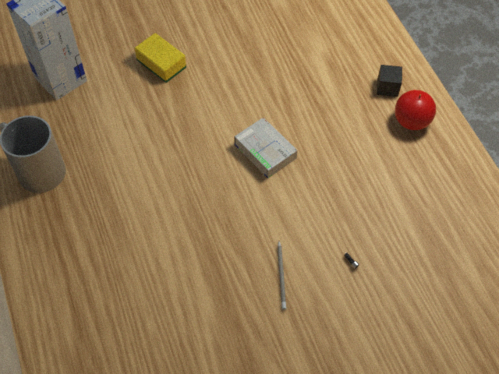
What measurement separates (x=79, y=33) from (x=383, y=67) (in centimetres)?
61.0

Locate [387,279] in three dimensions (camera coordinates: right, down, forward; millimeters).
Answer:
(226, 151, 1172)

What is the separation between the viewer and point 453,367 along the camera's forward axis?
109.7 centimetres

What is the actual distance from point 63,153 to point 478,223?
2.437ft

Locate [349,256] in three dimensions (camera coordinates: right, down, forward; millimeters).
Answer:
(165, 115, 1183)

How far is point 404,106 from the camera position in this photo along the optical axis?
1286 millimetres

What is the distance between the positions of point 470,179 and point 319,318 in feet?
1.26

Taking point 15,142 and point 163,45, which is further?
point 163,45

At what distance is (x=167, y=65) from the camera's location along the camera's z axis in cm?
135.9

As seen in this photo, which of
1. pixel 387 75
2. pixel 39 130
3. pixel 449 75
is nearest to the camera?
pixel 39 130

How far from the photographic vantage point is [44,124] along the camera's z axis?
120.0cm

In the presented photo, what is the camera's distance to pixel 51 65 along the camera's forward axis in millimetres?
1286

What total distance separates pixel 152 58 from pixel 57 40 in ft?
0.62

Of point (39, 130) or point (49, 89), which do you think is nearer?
point (39, 130)

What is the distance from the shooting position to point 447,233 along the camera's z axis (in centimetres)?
121.7

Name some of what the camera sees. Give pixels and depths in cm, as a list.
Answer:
- pen (281, 276): 116.6 cm
- box (48, 44): 124.8 cm

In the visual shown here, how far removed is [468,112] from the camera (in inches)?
87.06

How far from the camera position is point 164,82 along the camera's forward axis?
1.38m
